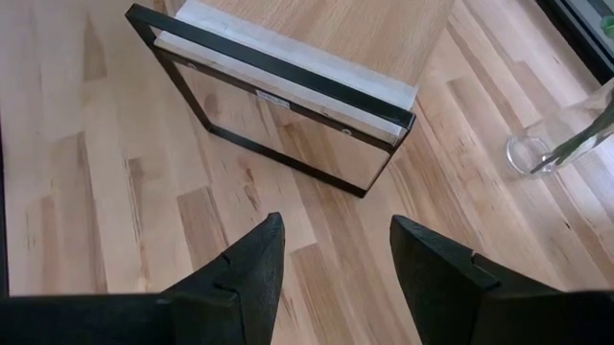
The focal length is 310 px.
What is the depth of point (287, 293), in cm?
31.6
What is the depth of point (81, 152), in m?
0.366
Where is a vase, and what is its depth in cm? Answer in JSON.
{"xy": [531, 145], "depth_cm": 35.3}
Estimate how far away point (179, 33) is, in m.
0.200
